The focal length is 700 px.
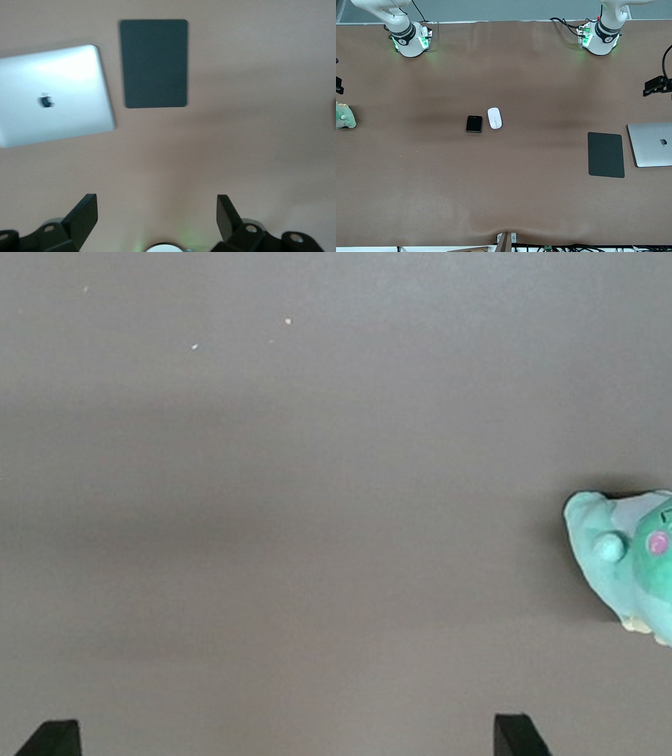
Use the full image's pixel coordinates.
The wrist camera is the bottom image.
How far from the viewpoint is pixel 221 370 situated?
0.583 metres

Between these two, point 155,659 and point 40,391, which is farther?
point 155,659

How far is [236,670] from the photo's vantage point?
656 mm

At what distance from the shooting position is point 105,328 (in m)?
0.571

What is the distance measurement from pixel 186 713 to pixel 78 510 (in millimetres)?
216

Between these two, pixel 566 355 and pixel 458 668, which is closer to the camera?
pixel 566 355

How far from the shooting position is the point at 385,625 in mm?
648

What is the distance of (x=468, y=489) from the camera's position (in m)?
0.616

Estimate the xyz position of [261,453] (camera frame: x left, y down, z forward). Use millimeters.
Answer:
(65, -44, 602)

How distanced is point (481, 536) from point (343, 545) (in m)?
0.123

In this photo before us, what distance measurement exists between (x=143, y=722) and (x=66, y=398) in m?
0.310

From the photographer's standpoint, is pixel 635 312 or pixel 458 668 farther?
pixel 458 668

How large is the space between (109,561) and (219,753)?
215 millimetres

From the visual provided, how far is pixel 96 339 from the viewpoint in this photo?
1.879 ft

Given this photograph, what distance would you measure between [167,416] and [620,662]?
0.476 meters

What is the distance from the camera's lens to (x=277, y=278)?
56.4 cm

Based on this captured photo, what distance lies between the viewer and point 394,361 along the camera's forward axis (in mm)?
585

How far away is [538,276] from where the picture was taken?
57.0 cm

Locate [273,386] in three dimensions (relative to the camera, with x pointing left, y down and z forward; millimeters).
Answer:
(53, -100, 587)

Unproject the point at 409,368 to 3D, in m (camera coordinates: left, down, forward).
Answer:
(-0.062, -0.115, 0.587)

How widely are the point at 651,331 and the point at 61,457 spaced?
51.4 centimetres
